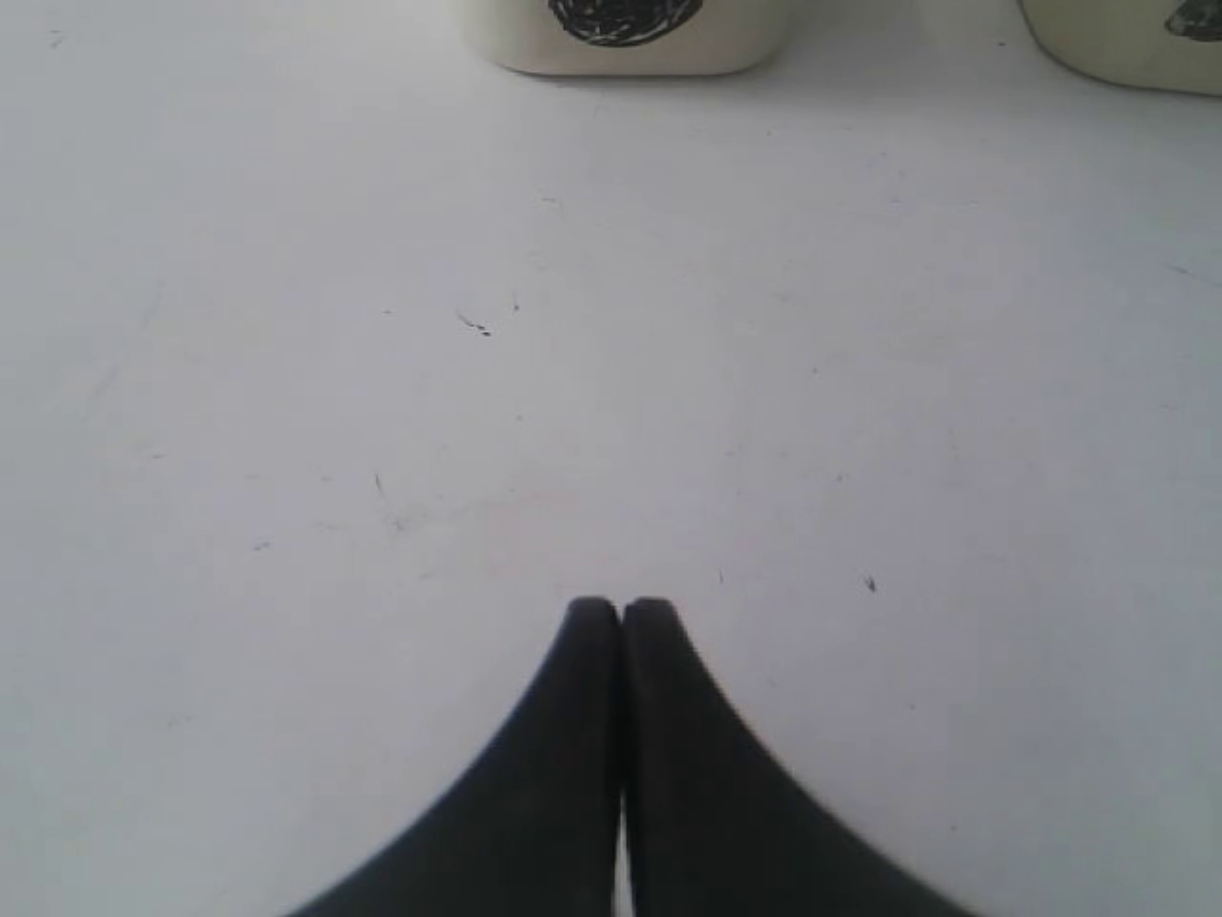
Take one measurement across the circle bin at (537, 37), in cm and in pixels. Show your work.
Real size ≈ 14.2 cm
Edges: (468, 38), (781, 38)
Size in pixels = 781 − 468 = 313 px
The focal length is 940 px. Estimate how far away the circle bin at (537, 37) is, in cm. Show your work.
Depth = focal length × real size ÷ size in pixels = 940 × 14.2 ÷ 313 = 42.6 cm
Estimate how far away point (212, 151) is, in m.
0.369
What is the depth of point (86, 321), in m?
0.300
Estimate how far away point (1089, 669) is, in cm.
24.1
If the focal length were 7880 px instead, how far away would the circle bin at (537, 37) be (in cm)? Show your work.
Depth = focal length × real size ÷ size in pixels = 7880 × 14.2 ÷ 313 = 357.5 cm
